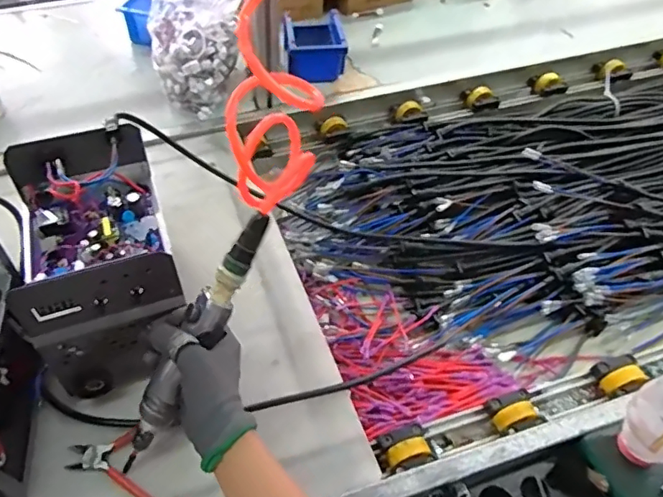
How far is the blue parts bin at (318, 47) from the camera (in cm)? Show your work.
Edge pixels: (330, 11), (330, 82)
Physical size ≈ 13.0 cm
Apparent size = 82 − 11 = 71 px
Focal length ≈ 540 px
Depth = focal length × physical size ÷ apparent size = 540 × 13.0 ÷ 71 = 98.9 cm
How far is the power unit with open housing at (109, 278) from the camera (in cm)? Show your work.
Edge pixels: (54, 136), (106, 393)
Physical size ≈ 29.7 cm
Apparent size = √((106 − 54)² + (393 − 136)²) = 262 px
Depth = focal length × physical size ÷ apparent size = 540 × 29.7 ÷ 262 = 61.2 cm
